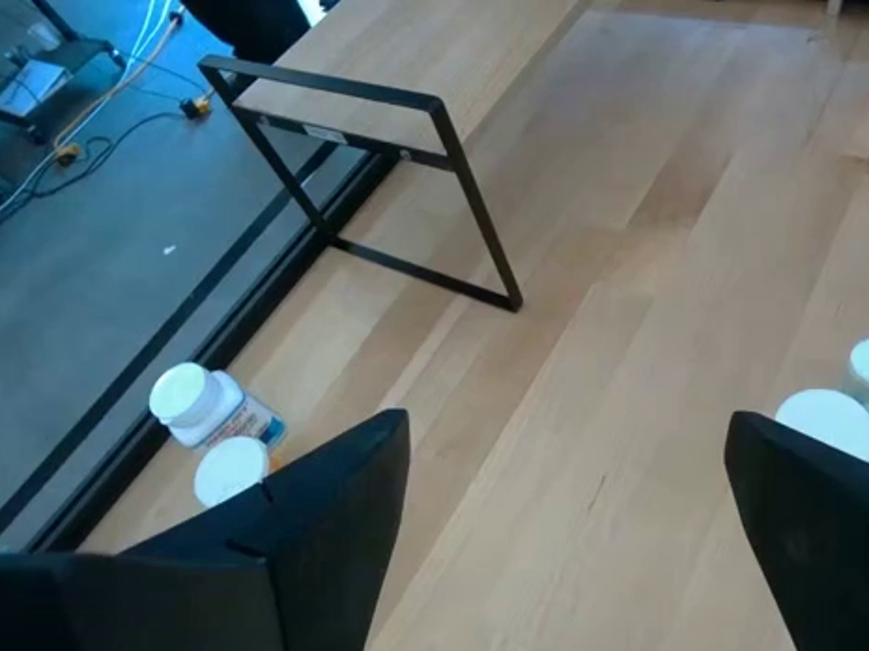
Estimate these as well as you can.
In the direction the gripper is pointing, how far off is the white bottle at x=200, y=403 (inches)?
~9.6 in
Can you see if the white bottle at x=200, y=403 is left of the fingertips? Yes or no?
yes
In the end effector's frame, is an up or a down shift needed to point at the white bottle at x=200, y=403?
down
